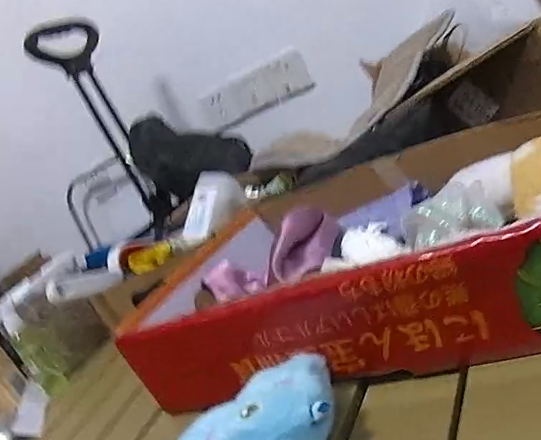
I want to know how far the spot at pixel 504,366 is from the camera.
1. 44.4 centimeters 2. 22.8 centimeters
2
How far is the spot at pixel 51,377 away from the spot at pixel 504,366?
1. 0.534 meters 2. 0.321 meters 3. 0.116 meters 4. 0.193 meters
1
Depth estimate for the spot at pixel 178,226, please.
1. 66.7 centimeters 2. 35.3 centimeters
1
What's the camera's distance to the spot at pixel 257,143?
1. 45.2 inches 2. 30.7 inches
1
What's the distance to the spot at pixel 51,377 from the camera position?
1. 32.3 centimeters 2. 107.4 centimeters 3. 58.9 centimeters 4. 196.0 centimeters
3
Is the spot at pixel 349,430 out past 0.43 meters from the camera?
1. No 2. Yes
1
